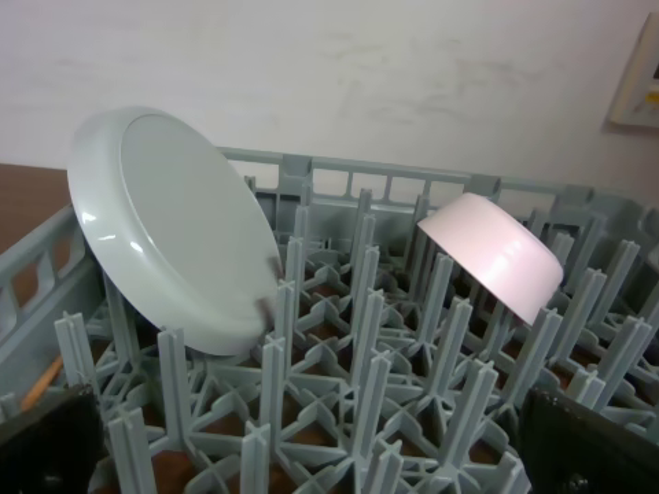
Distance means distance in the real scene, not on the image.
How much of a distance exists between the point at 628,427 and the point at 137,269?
0.330 meters

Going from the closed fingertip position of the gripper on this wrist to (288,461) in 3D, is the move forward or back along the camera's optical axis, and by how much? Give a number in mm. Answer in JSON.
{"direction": "forward", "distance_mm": 157}

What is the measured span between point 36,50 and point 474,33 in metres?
0.541

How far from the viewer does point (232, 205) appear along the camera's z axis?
1.114 feet

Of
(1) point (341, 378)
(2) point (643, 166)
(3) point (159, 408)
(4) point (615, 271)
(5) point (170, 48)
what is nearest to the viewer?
(3) point (159, 408)

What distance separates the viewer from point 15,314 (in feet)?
0.835

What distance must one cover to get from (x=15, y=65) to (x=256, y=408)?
552 millimetres

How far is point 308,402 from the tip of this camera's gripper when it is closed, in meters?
0.207

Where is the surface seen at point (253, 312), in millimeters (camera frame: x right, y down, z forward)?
(-50, 43, 293)

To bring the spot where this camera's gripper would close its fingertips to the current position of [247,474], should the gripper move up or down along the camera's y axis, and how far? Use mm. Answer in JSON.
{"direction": "down", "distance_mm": 58}

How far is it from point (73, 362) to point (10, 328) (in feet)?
0.180

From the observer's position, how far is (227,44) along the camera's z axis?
1.772 feet

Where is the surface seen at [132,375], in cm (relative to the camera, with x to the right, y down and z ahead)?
(-13.1, 8.6, 29.1)

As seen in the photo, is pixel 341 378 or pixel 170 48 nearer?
pixel 341 378

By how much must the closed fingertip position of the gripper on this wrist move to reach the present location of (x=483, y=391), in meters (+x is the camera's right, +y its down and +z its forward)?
(0.082, 0.039, 0.134)

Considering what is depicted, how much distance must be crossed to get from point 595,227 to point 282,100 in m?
0.389

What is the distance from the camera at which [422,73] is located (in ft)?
1.840

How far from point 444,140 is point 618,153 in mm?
238

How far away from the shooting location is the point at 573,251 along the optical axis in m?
0.477

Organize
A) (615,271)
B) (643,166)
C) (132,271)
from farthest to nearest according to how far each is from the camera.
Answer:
(643,166), (615,271), (132,271)

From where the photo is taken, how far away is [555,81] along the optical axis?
568 millimetres

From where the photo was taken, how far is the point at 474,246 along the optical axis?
0.320 meters

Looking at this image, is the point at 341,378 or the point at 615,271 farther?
the point at 615,271

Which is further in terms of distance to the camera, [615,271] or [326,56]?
[326,56]

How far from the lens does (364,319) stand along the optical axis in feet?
0.911

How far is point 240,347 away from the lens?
284mm

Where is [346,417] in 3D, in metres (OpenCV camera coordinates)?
(0.011, 0.110, 0.288)
